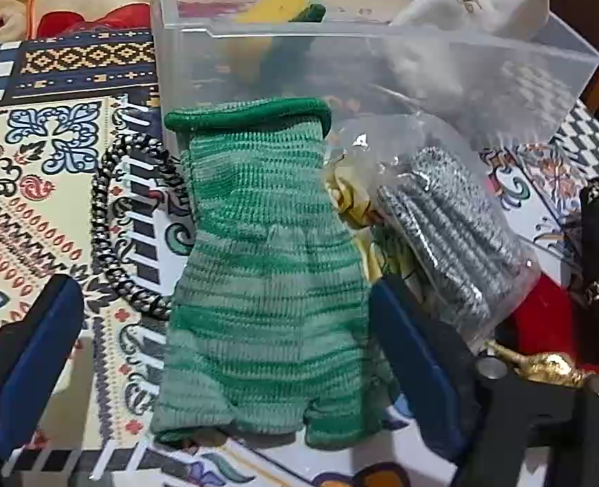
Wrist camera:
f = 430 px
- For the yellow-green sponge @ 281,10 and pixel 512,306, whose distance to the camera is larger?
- The yellow-green sponge @ 281,10 is the more distant one.
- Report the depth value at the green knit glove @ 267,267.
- It's roughly 11.7 cm from the lens.
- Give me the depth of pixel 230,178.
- Its depth is about 12.4 cm.
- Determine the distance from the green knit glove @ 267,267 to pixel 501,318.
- About 8.5 cm.
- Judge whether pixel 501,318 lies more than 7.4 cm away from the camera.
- Yes
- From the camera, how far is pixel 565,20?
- I'd say 167.8 cm.
